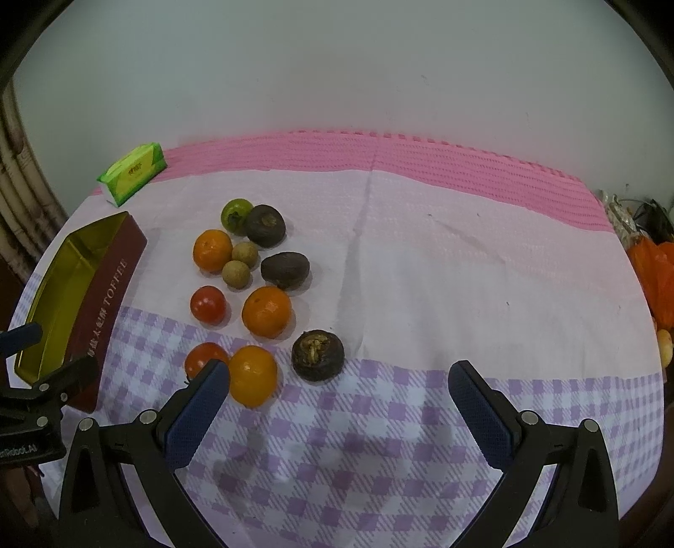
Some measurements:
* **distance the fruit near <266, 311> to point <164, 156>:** 539 millimeters
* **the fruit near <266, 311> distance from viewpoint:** 176 millimeters
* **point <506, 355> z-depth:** 175 millimeters
